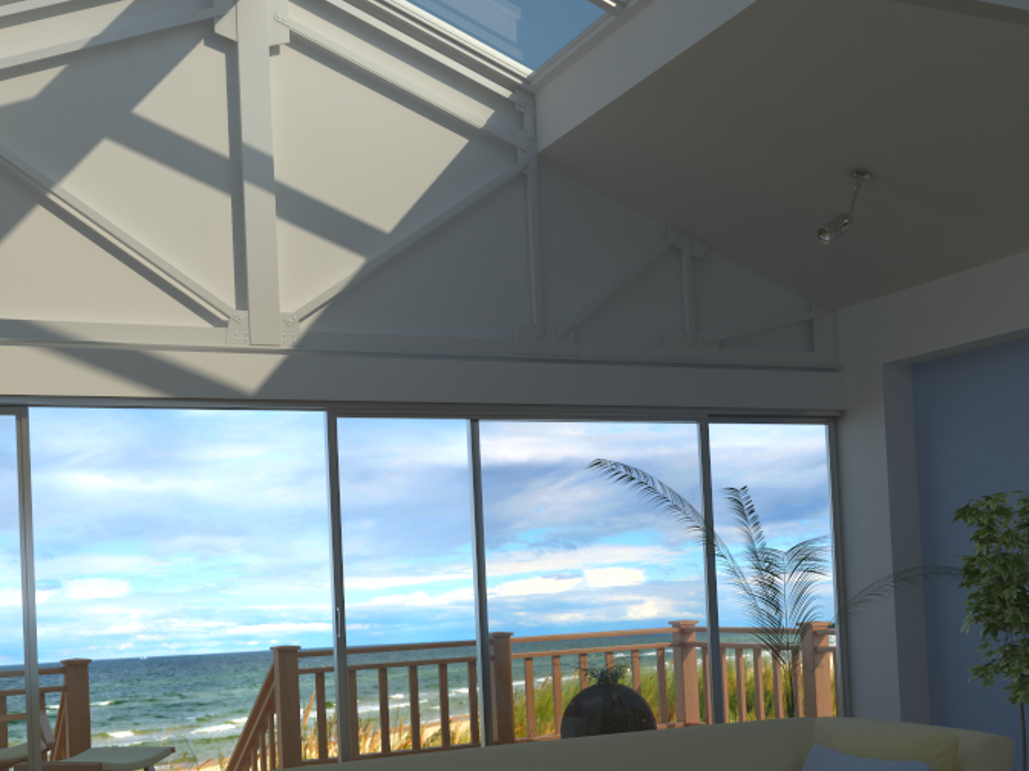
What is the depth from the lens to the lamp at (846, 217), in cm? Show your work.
Opposite edges: (867, 169), (824, 244)
Actual span across the line of sight ≈ 38.4 cm
Span in pixels = sqrt((867 - 824)^2 + (244 - 169)^2) = 86 px
Focal length ≈ 1360 px
Distance from the camera = focal length * actual span / span in pixels = 1360 * 38.4 / 86 = 607.3 cm
